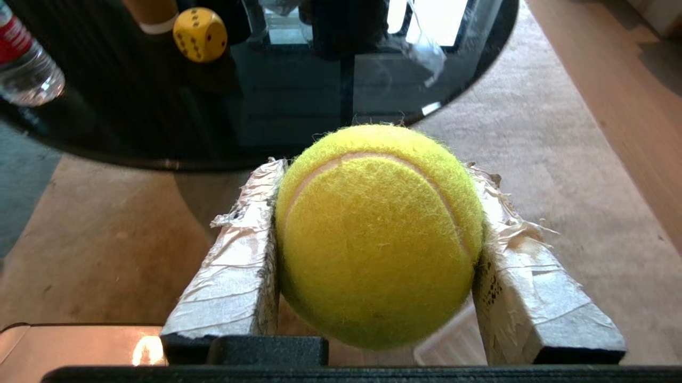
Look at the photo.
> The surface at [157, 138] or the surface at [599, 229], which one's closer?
The surface at [157, 138]
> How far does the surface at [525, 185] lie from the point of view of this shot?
86.0 cm
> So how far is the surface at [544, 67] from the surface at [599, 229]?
58.9 cm
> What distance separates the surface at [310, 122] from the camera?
41.0 cm
